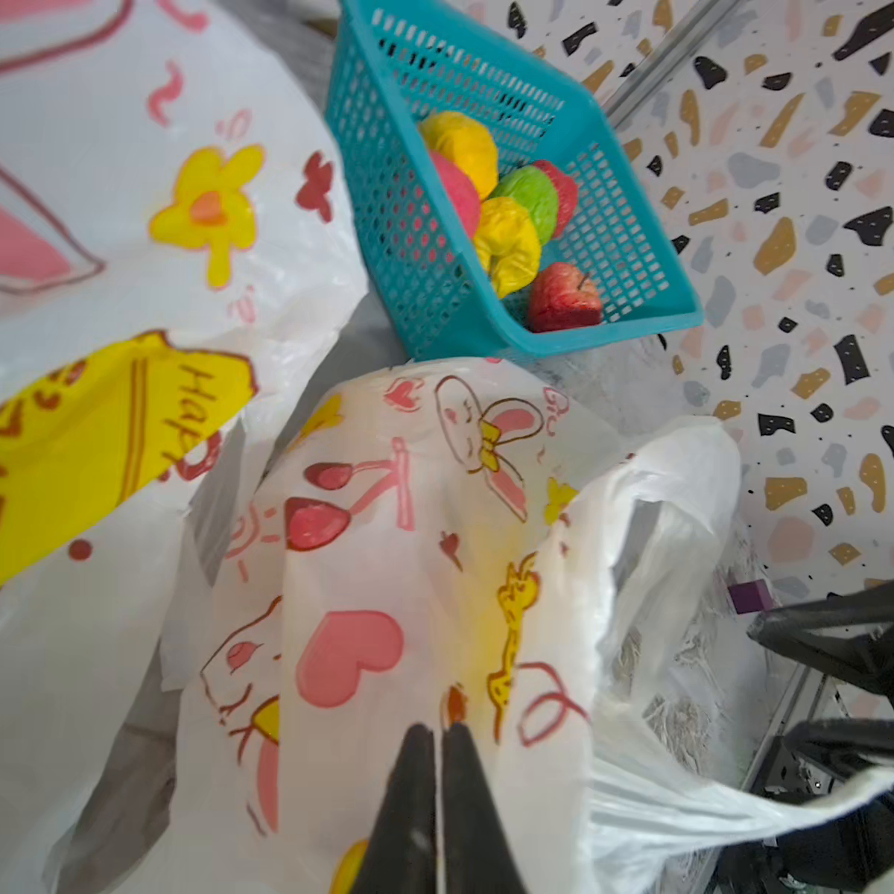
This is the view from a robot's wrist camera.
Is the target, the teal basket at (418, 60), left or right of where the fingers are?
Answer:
left
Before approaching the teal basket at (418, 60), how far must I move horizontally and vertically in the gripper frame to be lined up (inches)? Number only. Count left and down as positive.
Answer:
(+0.7, -6.8)
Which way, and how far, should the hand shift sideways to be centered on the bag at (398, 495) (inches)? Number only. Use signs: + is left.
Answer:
+0.6
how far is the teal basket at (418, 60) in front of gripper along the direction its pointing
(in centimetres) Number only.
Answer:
40.8
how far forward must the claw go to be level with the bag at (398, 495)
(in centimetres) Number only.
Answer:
8.6
